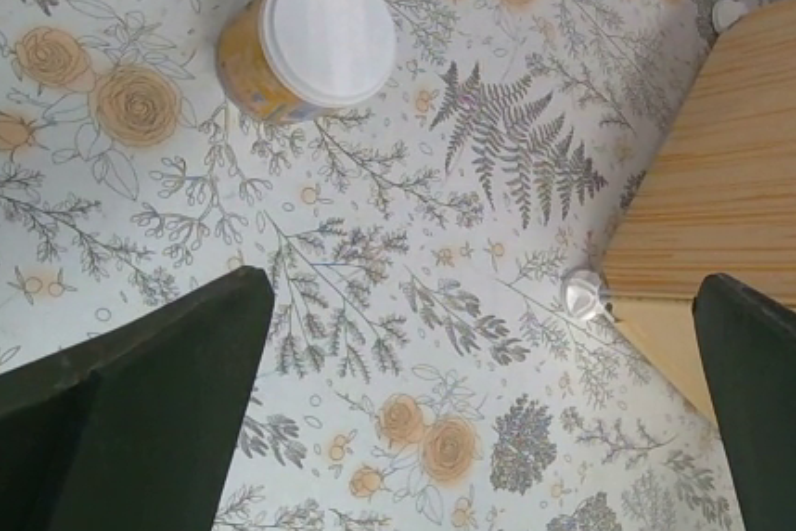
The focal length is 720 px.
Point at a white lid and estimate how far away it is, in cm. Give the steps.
Position in the image: (329, 38)
Endpoints: (260, 35), (394, 35)
Size in the image = 394 - 260 = 134 px
Actual size ~ 6.3 cm
Distance from the camera = focal length * actual size / size in the image = 720 * 6.3 / 134 = 33.9 cm
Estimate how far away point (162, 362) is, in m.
0.105
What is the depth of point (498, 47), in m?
0.484
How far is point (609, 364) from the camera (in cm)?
53.0
